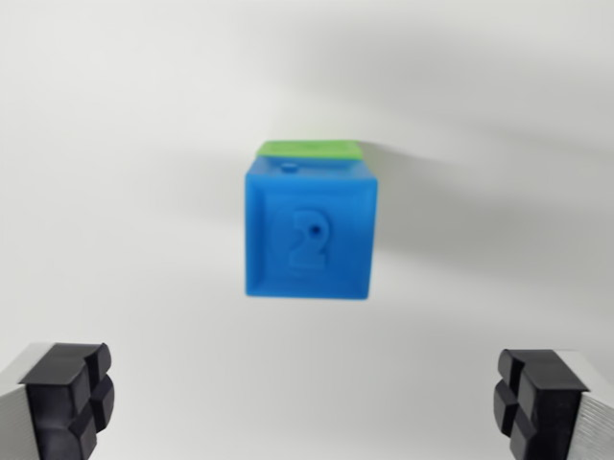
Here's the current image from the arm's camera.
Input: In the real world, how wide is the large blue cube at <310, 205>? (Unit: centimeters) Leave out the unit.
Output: 5.2
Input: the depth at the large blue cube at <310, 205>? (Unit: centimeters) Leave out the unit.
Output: 19.7
